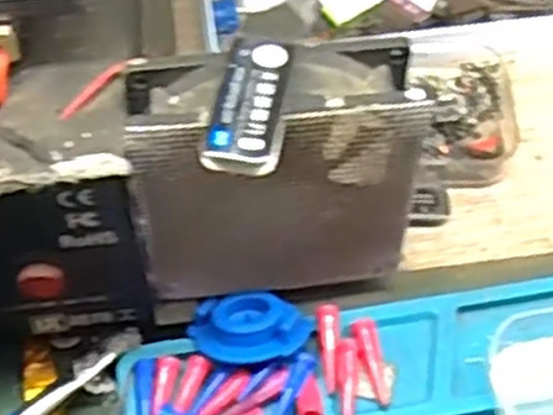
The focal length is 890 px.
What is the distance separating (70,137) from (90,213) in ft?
0.067

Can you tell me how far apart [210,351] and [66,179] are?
82mm

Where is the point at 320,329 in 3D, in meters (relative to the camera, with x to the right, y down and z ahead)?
(0.014, 0.038, 0.279)

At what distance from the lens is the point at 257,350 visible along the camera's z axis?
0.272m

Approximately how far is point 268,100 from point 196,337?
0.089 metres

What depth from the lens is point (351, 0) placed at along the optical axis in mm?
383

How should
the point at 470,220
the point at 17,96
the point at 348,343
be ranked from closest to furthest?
the point at 17,96, the point at 348,343, the point at 470,220

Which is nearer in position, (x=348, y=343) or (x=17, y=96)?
(x=17, y=96)

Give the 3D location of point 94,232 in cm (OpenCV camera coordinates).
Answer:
(-4.9, 0.7, 23.9)

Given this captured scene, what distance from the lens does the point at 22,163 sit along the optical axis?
0.729 ft

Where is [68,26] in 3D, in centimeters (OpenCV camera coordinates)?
(-6.0, -5.2, 25.4)

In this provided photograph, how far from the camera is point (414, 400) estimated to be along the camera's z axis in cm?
27.0

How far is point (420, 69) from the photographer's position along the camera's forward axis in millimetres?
342

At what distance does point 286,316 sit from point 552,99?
0.485 feet

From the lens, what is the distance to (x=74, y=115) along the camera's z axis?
233 mm

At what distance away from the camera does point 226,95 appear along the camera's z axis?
0.227 meters

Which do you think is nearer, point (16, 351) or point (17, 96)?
point (17, 96)

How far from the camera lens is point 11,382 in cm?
28.1

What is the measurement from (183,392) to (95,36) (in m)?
0.109

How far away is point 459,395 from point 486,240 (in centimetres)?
6.5

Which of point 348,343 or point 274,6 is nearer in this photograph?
point 274,6

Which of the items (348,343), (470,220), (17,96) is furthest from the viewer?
(470,220)

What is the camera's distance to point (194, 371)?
275mm
